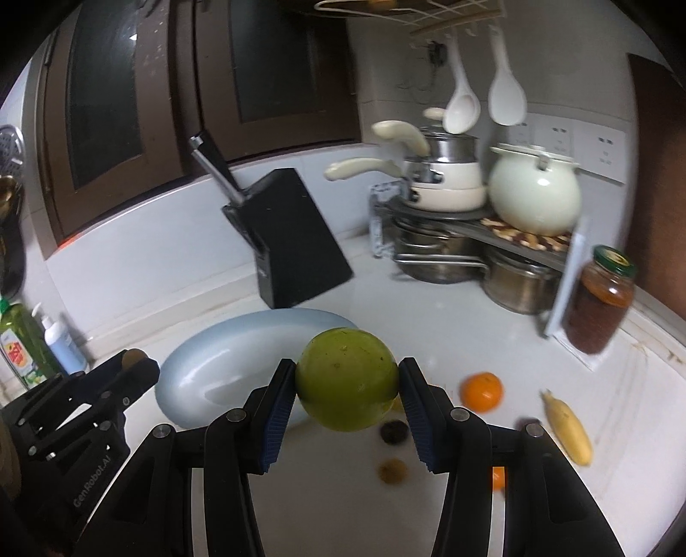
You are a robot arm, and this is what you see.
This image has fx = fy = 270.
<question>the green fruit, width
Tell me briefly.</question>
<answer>Around 42 mm across.</answer>
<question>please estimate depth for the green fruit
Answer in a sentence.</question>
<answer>I'd say 98 mm.</answer>
